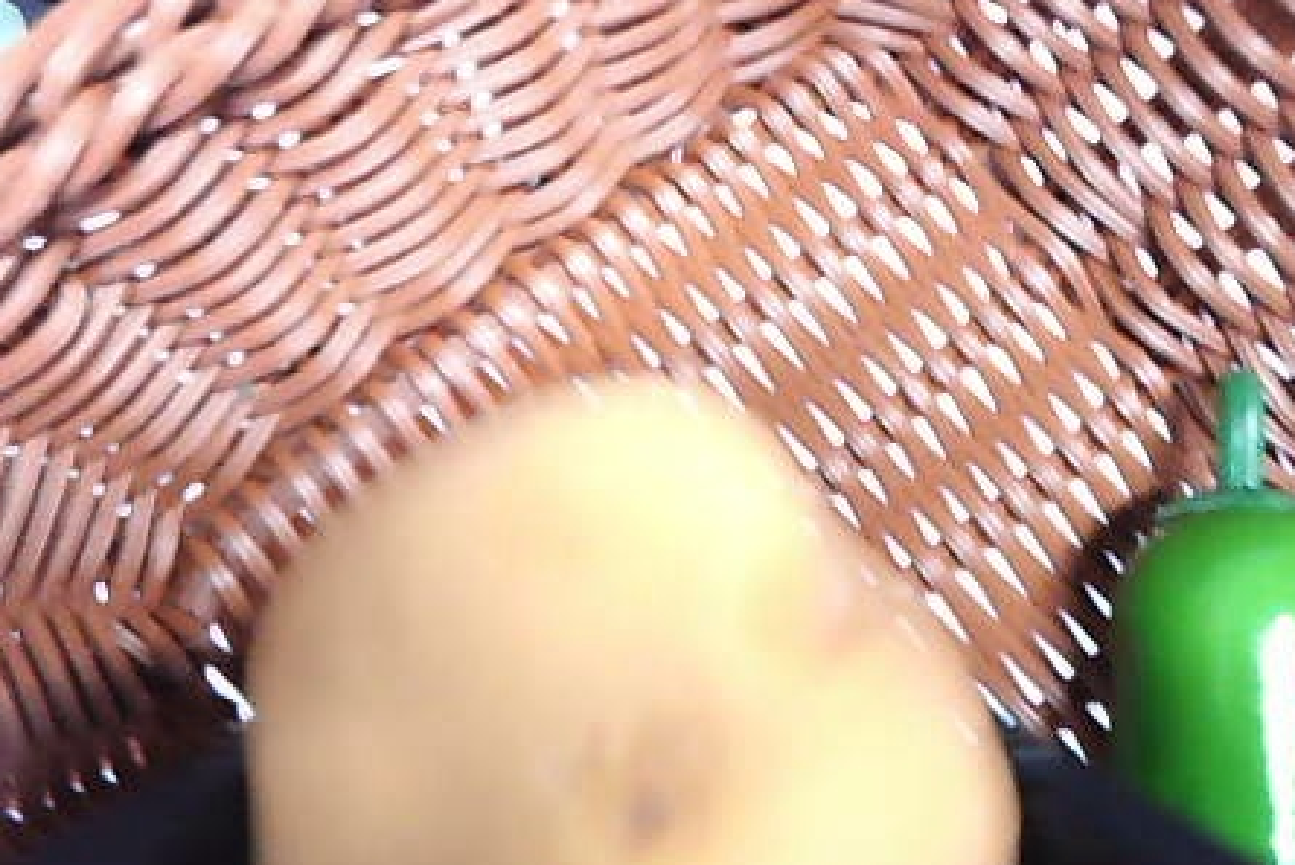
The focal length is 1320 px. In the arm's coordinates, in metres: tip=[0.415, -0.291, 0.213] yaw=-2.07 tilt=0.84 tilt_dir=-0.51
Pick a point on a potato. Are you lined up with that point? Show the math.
Potato: pixel (635, 802)
Spot straight below the gripper: (626, 758)
Error right in the picture: about 0.000 m
Error up in the picture: about -0.015 m
Picture right, in the arm's axes = (cos(yaw), sin(yaw)) = (cos(-2.07), sin(-2.07)) = (-0.479, -0.878)
Picture up, in the arm's axes = (-sin(yaw), cos(yaw)) = (0.878, -0.479)
Move = error right * picture right + error up * picture up = 0.000 * (-0.479, -0.878) + (-0.015) * (0.878, -0.479) = (-0.013, 0.007) m
Goal = tip + move = (0.415, -0.291) + (-0.013, 0.007) = (0.402, -0.284) m
Distance to move = sqrt((-0.013)^2 + 0.007^2) = 0.015 m
Lined up (within 0.02 m)? 0.015 < 0.02, so yes
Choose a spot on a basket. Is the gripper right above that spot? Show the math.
Basket: pixel (944, 123)
Spot straight below the gripper: (626, 758)
Error right in the picture: about 0.053 m
Error up in the picture: about 0.116 m
Picture right, in the arm's axes = (cos(yaw), sin(yaw)) = (cos(-2.07), sin(-2.07)) = (-0.479, -0.878)
Picture up, in the arm's axes = (-sin(yaw), cos(yaw)) = (0.878, -0.479)
Move = error right * picture right + error up * picture up = 0.053 * (-0.479, -0.878) + 0.116 * (0.878, -0.479) = (0.076, -0.102) m
Goal = tip + move = (0.415, -0.291) + (0.076, -0.102) = (0.491, -0.393) m
Distance to move = sqrt(0.076^2 + (-0.102)^2) = 0.127 m
Lined up (within 0.02 m)? 0.127 >= 0.02, so no
